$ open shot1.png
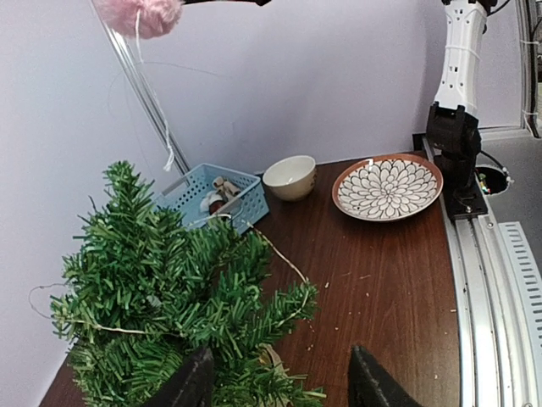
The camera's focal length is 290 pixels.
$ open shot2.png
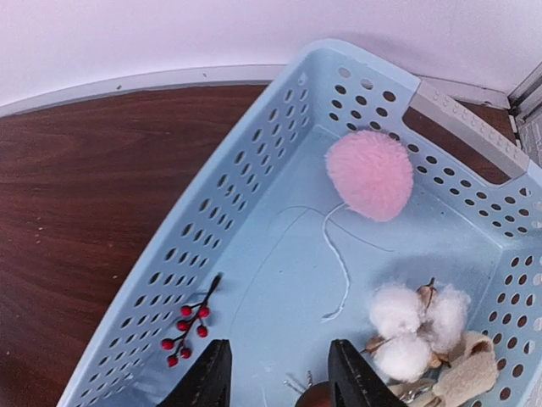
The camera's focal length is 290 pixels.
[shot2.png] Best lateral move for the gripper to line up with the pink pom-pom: right.
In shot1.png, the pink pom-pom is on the left.
